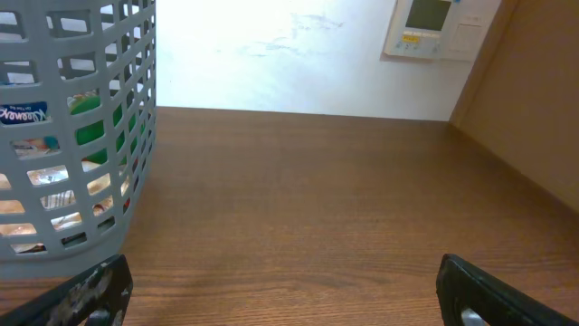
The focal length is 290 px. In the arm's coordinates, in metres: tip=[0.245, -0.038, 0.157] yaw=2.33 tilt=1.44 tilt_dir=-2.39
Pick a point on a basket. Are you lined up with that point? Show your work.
Basket: at (77, 43)
Going straight down, the gripper lands: below the picture
Offset right in the picture ≈ -0.127 m
Offset up in the picture ≈ 0.113 m
Picture right, in the arm's axes = (cos(yaw), sin(yaw)) = (cos(2.33), sin(2.33)) = (-0.688, 0.725)
Picture up, in the arm's axes = (-sin(yaw), cos(yaw)) = (-0.725, -0.688)
Move = offset right × picture right + offset up × picture up = -0.127 × (-0.688, 0.725) + 0.113 × (-0.725, -0.688) = (0.005, -0.170) m
New position = tip + move = (0.245, -0.038) + (0.005, -0.170) = (0.250, -0.208) m
Distance to move = √(0.005² + (-0.170)²) = 0.170 m
Lined up (within 0.02 m)? 0.170 ≥ 0.02, so no
